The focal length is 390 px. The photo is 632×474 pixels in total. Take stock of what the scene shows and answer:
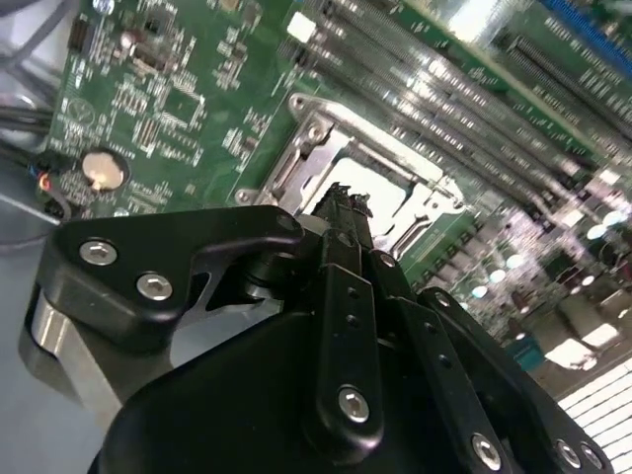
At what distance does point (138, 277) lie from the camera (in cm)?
7.0

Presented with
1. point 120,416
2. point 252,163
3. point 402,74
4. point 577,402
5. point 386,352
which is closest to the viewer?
point 120,416

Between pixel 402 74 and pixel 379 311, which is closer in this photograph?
pixel 379 311

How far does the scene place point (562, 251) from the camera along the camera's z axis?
0.696 ft

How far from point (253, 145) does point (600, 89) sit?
0.154m

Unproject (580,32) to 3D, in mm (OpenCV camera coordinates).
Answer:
(105, -80, 152)

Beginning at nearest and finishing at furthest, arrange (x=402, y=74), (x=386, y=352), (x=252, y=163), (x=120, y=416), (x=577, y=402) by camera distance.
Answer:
(x=120, y=416) → (x=386, y=352) → (x=402, y=74) → (x=252, y=163) → (x=577, y=402)

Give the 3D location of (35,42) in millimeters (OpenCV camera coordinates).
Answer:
(-129, -89, 179)

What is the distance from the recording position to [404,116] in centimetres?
17.5

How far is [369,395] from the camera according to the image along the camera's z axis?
6.6 centimetres

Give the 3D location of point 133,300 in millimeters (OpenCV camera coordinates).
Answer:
(-30, 11, 65)

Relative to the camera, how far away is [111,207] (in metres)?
0.209

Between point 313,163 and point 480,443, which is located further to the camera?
point 313,163

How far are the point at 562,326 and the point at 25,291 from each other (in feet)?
0.892

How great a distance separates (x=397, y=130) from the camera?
17.9 cm

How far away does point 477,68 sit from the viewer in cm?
14.5

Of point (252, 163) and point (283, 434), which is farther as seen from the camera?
point (252, 163)

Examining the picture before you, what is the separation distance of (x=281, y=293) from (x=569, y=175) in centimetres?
15.6

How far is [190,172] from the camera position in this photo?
196 mm

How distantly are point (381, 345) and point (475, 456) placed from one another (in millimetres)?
33

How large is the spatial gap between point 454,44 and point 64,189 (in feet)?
0.648

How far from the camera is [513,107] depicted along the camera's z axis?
0.162 metres

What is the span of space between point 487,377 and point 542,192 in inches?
5.03
